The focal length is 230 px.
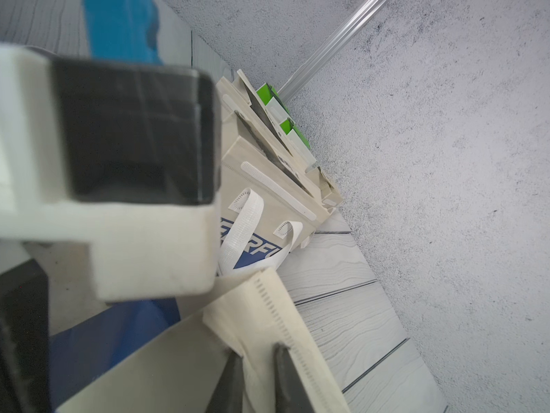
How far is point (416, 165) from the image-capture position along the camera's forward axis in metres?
0.53

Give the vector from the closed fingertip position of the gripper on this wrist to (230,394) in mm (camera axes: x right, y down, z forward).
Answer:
(-8, -5, -28)

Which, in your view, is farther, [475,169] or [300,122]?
[300,122]

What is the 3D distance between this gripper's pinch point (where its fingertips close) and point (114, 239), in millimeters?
74

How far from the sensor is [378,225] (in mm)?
550

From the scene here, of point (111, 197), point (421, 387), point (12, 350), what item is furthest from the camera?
point (421, 387)

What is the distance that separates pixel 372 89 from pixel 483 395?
0.63 meters

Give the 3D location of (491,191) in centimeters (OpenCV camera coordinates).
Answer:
(40.7, -2.5, 46.5)

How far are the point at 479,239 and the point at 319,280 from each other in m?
0.32

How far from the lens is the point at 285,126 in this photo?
1.691 feet

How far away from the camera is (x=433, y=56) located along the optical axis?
21.70 inches

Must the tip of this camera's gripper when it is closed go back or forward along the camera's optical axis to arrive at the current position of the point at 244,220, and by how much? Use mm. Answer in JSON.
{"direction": "forward", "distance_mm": 160}

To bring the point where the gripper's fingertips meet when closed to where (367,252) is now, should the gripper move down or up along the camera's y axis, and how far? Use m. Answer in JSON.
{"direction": "down", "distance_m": 0.046}

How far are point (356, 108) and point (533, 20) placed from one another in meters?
0.32

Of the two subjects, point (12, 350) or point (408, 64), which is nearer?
point (12, 350)

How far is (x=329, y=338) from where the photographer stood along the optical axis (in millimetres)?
521

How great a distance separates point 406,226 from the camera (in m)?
0.52

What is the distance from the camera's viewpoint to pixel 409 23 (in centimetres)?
58.5

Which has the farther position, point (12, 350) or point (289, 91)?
point (289, 91)

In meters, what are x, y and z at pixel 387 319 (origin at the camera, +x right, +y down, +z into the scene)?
(0.239, 0.226, 0.497)

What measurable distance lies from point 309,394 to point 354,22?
75.6 centimetres

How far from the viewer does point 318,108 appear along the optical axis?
2.188 ft

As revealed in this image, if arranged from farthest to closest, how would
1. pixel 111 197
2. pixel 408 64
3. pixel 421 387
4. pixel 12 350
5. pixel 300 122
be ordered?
1. pixel 300 122
2. pixel 408 64
3. pixel 421 387
4. pixel 12 350
5. pixel 111 197

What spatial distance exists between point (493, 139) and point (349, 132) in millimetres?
272

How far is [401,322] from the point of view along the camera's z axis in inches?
19.38

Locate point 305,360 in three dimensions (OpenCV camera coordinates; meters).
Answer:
(0.012, 0.057, 0.089)

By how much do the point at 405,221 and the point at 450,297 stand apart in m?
0.16
